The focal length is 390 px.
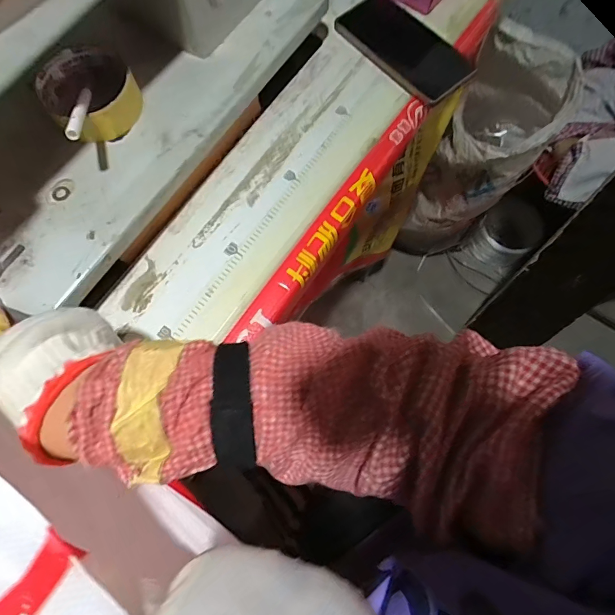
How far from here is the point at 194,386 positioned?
0.206 meters

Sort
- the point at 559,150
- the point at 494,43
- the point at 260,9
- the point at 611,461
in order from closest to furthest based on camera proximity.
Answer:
the point at 611,461 → the point at 260,9 → the point at 494,43 → the point at 559,150

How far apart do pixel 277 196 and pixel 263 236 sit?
1.89 inches

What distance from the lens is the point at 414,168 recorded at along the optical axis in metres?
0.650

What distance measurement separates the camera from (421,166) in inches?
25.90

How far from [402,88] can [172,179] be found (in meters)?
0.283

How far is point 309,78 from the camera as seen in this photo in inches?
17.55

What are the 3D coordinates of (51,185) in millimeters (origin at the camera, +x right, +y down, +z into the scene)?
(-222, -106, 341)

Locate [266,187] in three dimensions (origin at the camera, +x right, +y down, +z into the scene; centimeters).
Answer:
(-4.2, -12.4, 40.6)

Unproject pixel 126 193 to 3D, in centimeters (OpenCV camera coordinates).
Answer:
(-15.5, -9.8, 33.9)

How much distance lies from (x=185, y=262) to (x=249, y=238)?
0.066m

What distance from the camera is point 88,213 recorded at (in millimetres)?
333

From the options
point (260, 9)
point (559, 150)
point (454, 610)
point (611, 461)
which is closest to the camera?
point (611, 461)

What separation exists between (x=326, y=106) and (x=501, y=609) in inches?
17.65

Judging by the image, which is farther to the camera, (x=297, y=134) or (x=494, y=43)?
(x=494, y=43)

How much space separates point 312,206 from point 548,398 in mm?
286

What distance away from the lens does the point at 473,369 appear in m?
0.189

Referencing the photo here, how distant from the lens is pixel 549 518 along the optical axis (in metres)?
0.157

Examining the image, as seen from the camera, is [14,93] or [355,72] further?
[355,72]

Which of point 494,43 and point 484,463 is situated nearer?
point 484,463

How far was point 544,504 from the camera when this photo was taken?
0.158 meters

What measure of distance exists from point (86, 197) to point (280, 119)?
8.53 inches

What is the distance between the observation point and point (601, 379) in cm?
18.2
